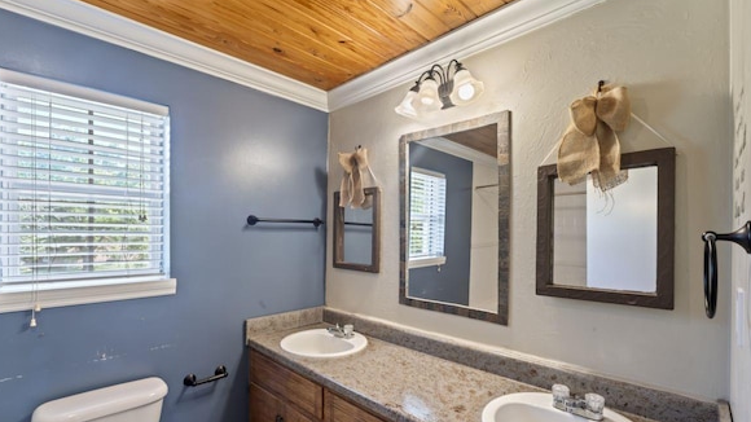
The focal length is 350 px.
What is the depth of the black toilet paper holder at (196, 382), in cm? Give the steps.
Endpoints: (183, 383), (228, 371)
Actual size ≈ 25.0 cm
Apparent size = √((228 − 183)² + (383 − 371)²) = 47 px
Distance = focal length × actual size / apparent size = 350 × 25.0 / 47 = 186.2 cm
